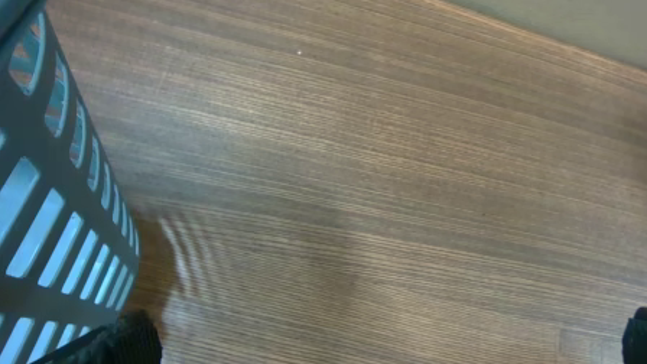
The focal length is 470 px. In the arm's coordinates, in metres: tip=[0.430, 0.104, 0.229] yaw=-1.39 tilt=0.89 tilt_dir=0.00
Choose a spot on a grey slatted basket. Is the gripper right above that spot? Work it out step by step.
Grey slatted basket: pixel (35, 239)
Where the gripper would land: (312, 362)
Offset right in the picture ~ -0.099 m
Offset up in the picture ~ 0.029 m
Picture right, in the arm's axes = (cos(yaw), sin(yaw)) = (cos(-1.39), sin(-1.39)) = (0.180, -0.984)
Picture up, in the arm's axes = (-sin(yaw), cos(yaw)) = (0.984, 0.180)
Move = offset right * picture right + offset up * picture up = -0.099 * (0.180, -0.984) + 0.029 * (0.984, 0.180) = (0.011, 0.103) m
New position = tip + move = (0.430, 0.104) + (0.011, 0.103) = (0.441, 0.207) m
Length of the move = sqrt(0.011**2 + 0.103**2) = 0.104 m
Lined up (within 0.02 m)? 0.104 >= 0.02, so no
